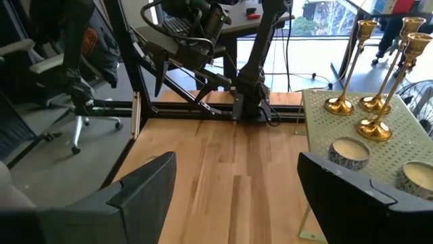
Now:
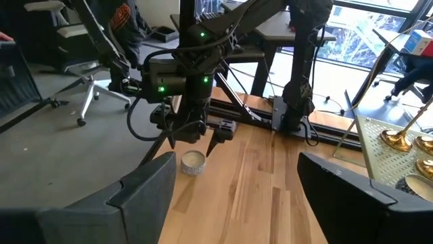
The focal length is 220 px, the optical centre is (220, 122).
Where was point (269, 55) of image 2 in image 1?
[232, 47]
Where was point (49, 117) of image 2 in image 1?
[44, 152]
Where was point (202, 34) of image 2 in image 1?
moved
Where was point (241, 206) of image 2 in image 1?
[202, 199]
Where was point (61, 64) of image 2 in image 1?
[43, 99]
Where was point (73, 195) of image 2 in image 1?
hidden
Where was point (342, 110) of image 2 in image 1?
[329, 84]
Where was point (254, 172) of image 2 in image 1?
[215, 165]
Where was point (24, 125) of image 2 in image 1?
[22, 164]
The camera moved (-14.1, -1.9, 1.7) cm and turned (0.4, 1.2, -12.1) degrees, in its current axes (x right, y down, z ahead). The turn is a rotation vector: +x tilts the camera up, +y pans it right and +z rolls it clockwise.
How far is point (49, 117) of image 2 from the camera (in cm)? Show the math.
In image 1: (44, 152)
Lens distortion: small
With the camera's turn undone = (44, 152) rotated by (-0.4, -1.2, 12.1) degrees = (34, 115)
Parallax in x = 34 - 49 = -15 px
Pixels from centre = 34 - 220 = -186 px
Depth = (focal length * move right - pixels from centre * move ahead) / parallax = (220 * (-14.1) - (-186) * 1.7) / (-15) = (-3102 - (-316.2)) / (-15) = -2785.8 / (-15) = 185.7 cm
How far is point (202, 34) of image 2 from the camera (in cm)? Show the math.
In image 1: it moved, so can't triangulate
Depth by eye ≈ 37.8 cm
